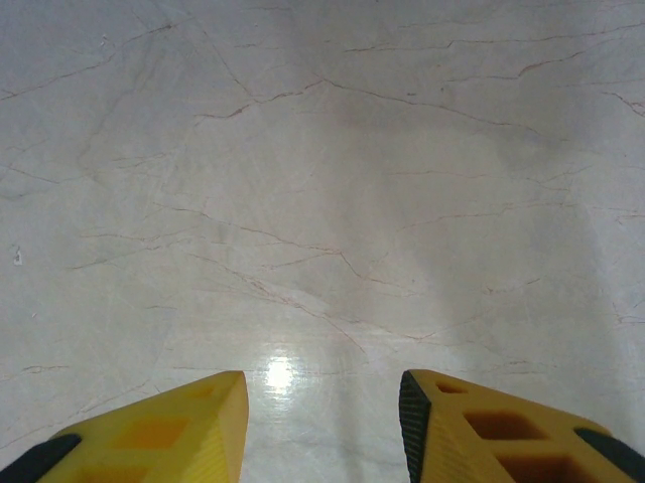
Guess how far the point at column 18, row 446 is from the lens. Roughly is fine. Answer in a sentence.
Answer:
From where the picture was taken, the point at column 18, row 446 is about 26 centimeters away.
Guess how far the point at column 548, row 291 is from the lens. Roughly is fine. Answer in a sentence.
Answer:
From where the picture was taken, the point at column 548, row 291 is about 20 centimeters away.
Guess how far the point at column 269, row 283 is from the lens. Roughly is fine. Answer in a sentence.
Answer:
From where the picture was taken, the point at column 269, row 283 is about 22 centimeters away.
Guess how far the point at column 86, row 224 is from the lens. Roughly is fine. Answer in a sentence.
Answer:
From where the picture was taken, the point at column 86, row 224 is about 22 centimeters away.
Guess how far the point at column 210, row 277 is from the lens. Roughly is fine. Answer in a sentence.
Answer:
From where the picture was taken, the point at column 210, row 277 is about 22 centimeters away.
